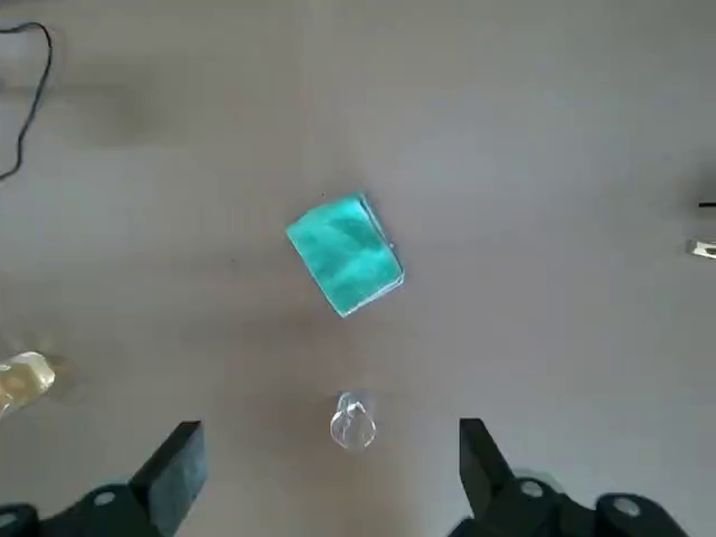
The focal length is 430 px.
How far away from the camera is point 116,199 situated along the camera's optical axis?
61.4 cm

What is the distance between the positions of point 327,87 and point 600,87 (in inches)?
13.86

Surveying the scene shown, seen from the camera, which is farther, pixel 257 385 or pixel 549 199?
pixel 257 385

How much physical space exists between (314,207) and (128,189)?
0.268 meters

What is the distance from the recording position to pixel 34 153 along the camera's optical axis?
611 millimetres

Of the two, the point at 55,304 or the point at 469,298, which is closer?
the point at 469,298

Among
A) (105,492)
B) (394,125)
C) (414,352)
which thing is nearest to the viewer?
(105,492)

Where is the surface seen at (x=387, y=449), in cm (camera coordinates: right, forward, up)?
(4.2, 65.0, -26.9)

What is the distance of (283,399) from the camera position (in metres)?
0.647

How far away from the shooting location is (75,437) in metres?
0.679

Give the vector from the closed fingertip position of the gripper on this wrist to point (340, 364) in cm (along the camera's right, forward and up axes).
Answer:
(-1.9, 47.7, -8.2)

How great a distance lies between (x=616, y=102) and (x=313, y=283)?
0.465 meters

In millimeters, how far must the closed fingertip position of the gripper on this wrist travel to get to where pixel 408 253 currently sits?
458

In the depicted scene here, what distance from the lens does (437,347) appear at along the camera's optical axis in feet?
2.034

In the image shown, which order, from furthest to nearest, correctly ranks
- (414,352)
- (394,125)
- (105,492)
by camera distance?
(414,352), (394,125), (105,492)

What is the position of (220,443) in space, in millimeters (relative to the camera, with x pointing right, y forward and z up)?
(-213, 665, -267)

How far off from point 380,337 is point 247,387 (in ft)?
0.704

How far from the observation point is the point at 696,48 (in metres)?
0.537

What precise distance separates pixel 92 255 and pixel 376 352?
0.439 m

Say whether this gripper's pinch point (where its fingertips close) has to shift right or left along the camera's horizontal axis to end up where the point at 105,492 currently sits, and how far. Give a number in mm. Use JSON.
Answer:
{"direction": "left", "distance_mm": 49}

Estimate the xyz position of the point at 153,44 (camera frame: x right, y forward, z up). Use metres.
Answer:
(-0.276, 0.577, 0.304)

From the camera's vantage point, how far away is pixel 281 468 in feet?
2.180

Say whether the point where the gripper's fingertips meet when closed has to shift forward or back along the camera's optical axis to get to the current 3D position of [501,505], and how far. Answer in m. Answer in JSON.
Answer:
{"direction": "back", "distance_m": 0.063}

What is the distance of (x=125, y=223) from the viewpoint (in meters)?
0.619

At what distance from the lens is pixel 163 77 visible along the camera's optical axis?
0.583 m

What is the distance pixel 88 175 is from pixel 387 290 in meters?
0.454

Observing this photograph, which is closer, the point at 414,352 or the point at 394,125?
the point at 394,125
